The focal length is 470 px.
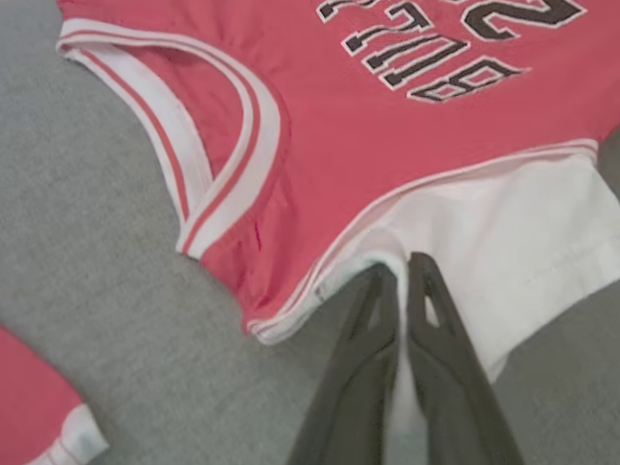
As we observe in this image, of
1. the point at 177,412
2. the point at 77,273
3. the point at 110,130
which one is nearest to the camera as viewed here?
the point at 177,412

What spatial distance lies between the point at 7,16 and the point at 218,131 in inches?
6.54

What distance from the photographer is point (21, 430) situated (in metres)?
0.19

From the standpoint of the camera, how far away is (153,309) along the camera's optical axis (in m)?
0.21

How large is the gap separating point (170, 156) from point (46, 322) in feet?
0.29

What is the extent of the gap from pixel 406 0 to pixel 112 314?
0.24m

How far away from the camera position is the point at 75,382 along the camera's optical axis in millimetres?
202

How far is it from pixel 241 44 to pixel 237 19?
22 millimetres

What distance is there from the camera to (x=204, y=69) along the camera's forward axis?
0.867 ft

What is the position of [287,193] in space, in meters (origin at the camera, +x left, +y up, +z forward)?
(0.009, 0.018, 0.218)

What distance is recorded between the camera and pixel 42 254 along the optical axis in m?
0.23

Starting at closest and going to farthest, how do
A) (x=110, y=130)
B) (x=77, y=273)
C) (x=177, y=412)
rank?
(x=177, y=412), (x=77, y=273), (x=110, y=130)

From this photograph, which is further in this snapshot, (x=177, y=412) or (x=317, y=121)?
(x=317, y=121)

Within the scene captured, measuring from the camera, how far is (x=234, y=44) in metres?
0.27

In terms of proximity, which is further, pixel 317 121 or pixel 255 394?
pixel 317 121

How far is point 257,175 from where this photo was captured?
0.22 metres

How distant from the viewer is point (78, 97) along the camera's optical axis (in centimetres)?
26.7

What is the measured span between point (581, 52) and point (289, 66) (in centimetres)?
16.5

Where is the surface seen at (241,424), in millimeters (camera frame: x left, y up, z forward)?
(26, -75, 192)

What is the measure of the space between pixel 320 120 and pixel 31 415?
0.17 m

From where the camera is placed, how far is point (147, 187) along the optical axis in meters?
0.24

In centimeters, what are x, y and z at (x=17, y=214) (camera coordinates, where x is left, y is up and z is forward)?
(13.0, 0.8, 23.7)

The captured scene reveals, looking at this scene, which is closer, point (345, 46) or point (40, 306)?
point (40, 306)
